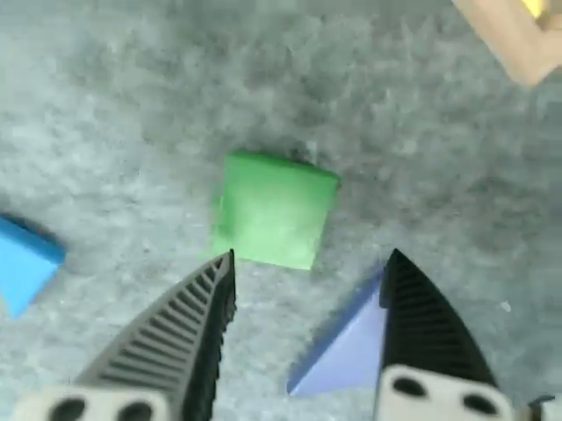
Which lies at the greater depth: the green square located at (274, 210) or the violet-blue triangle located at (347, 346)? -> The violet-blue triangle.
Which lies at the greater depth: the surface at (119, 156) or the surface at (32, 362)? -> The surface at (32, 362).
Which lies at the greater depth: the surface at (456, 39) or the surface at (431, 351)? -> The surface at (456, 39).
